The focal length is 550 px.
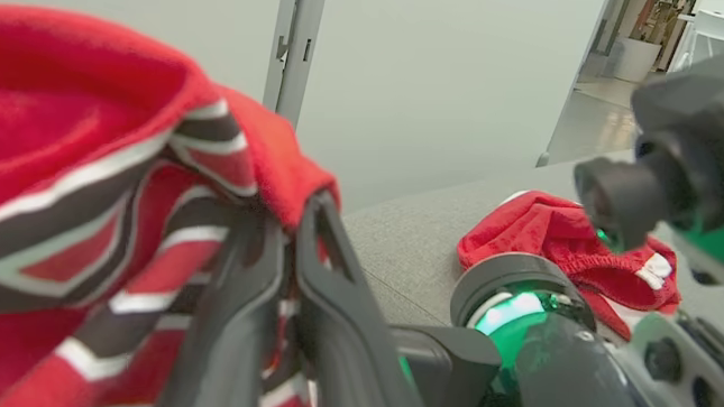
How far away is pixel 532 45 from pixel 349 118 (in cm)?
57.3

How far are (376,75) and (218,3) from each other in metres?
0.363

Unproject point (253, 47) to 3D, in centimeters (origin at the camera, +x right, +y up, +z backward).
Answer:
(-15.1, 22.0, -74.8)

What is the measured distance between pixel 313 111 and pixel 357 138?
0.135 meters

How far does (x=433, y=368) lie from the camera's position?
0.145m

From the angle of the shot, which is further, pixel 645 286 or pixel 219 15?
pixel 219 15

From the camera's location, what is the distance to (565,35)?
140.5 cm

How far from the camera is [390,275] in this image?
57.7 cm

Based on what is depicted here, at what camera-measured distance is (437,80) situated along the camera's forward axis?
110.8 centimetres

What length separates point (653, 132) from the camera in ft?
0.362

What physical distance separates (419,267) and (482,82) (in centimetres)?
75.1

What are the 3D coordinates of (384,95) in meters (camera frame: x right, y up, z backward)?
(0.040, 0.198, -1.012)

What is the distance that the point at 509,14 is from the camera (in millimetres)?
1185

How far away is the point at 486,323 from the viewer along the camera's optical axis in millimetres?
177

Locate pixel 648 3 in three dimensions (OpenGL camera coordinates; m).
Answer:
(2.274, 1.610, -4.668)

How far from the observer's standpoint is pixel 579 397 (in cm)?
12.8

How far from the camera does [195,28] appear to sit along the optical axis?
0.666 meters

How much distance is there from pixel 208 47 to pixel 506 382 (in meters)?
0.644

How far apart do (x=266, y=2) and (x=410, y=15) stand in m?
0.316
